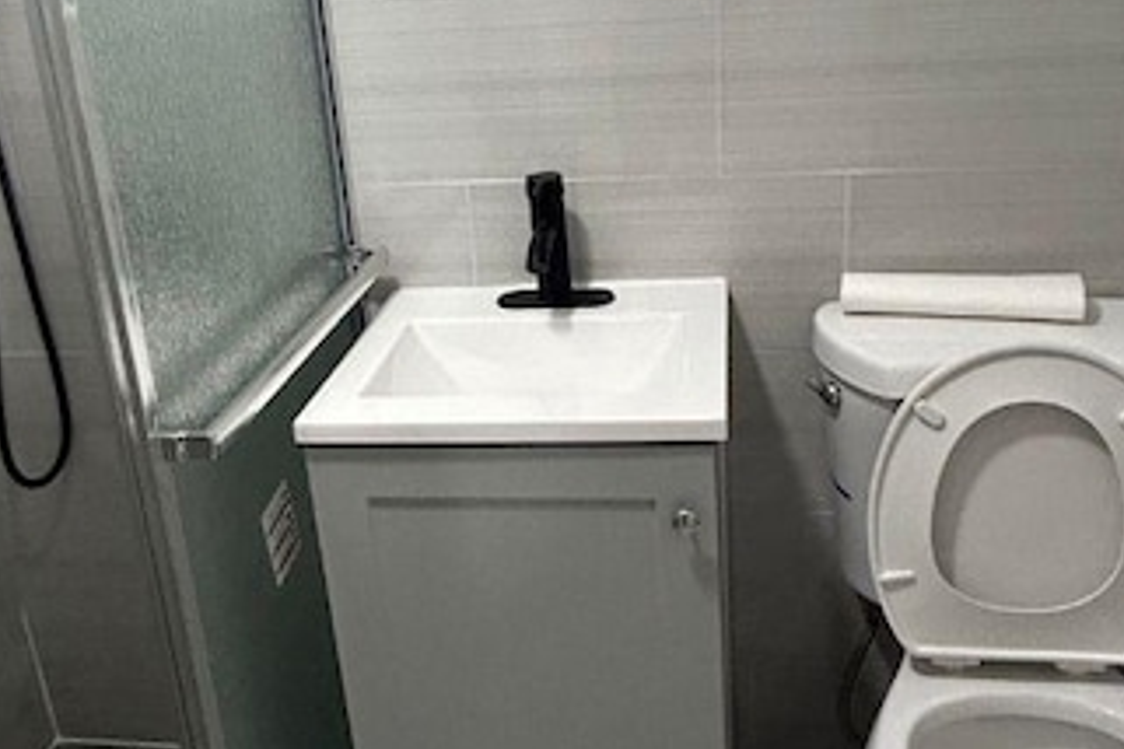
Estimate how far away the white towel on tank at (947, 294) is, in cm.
155.4
